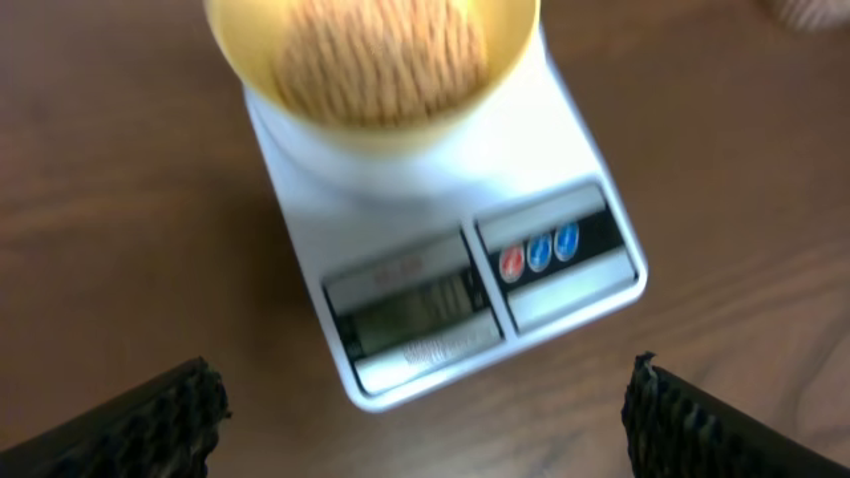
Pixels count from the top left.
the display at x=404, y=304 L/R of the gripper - Left
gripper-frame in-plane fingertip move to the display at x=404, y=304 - 1.0 cm to the left and 3.7 cm down
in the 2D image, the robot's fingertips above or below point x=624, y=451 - Above
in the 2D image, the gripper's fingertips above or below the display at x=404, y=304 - Below
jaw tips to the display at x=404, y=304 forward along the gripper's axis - 8.8 cm
